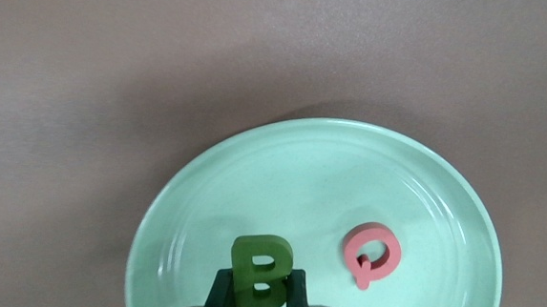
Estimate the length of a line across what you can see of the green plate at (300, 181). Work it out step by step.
True span: about 17.9 cm
Edges: (146, 214), (499, 255)
Apparent span = sqrt((499 - 146)^2 + (255 - 214)^2) = 355 px
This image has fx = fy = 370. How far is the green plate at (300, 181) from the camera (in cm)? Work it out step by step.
Distance from the camera = focal length * true span / apparent span = 370 * 17.9 / 355 = 18.7 cm
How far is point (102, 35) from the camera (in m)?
0.184
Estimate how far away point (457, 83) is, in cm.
19.3
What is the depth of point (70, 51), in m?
0.186
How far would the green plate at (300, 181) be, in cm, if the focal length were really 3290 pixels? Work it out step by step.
Distance from the camera = focal length * true span / apparent span = 3290 * 17.9 / 355 = 165.9 cm
